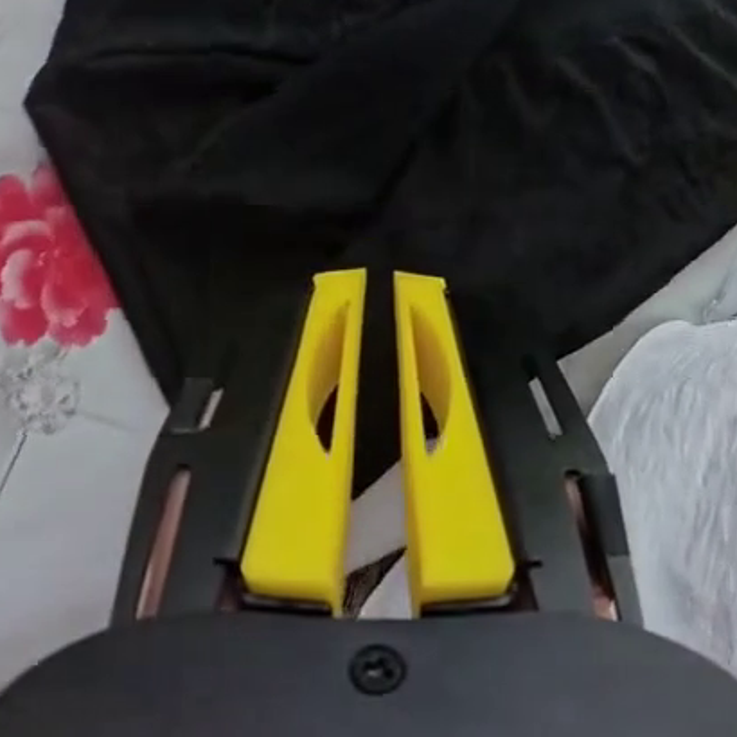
### Need to know the nearer one: the spot at x=72, y=60 or the spot at x=470, y=657.
The spot at x=470, y=657

### distance camera the spot at x=515, y=35
(Unit: cm)
21.3 centimeters

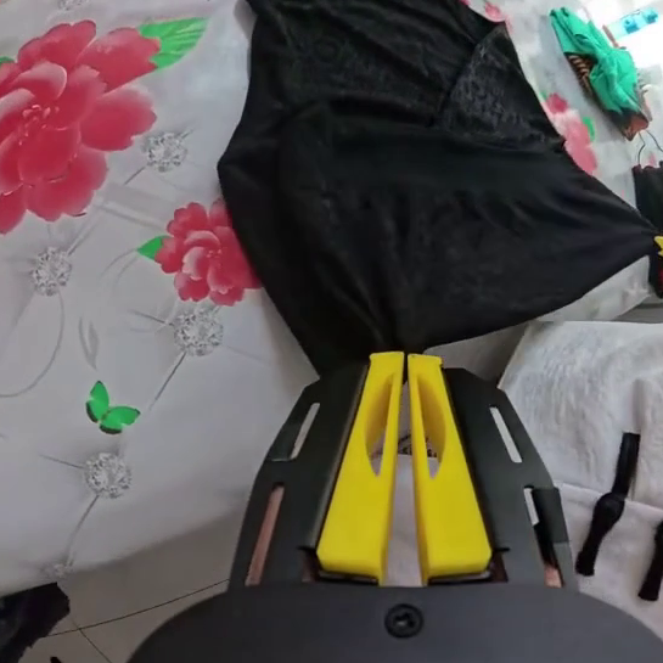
### Need to know the nearer one: the spot at x=475, y=409 or the spot at x=252, y=337.
The spot at x=475, y=409

### distance camera the spot at x=343, y=488
(Unit: cm)
7.3 centimeters

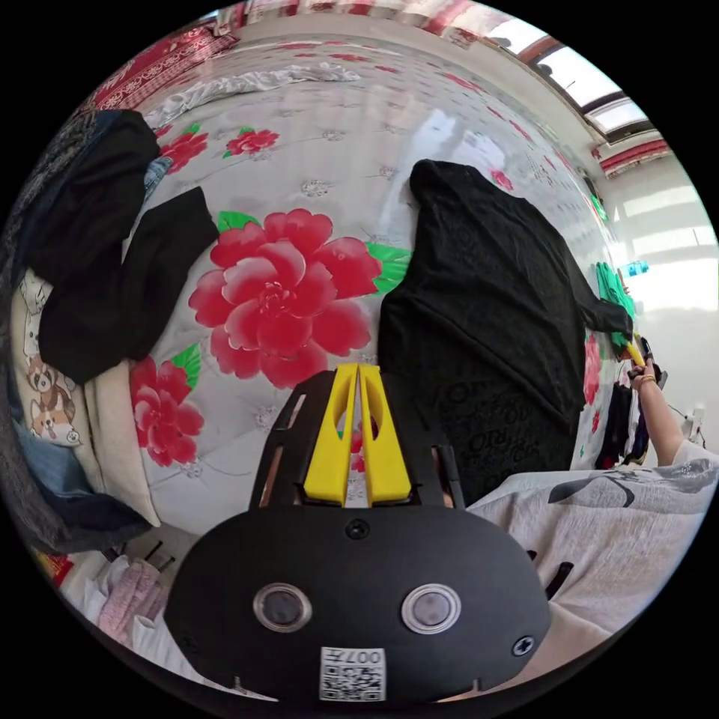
### Need to know the nearer one: the spot at x=517, y=438 or the spot at x=228, y=441.
The spot at x=228, y=441

### distance camera the spot at x=317, y=460
(Unit: cm)
6.9 centimeters

